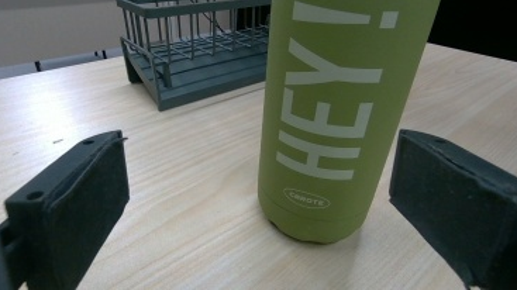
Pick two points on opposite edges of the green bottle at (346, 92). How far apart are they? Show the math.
True span ~ 6.1 cm
Opposite edges: (267, 82), (404, 100)
Span in pixels = sqrt((404 - 267)**2 + (100 - 82)**2) = 138 px
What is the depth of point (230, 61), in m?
0.39
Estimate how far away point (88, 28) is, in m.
1.46
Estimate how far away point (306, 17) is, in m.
0.12
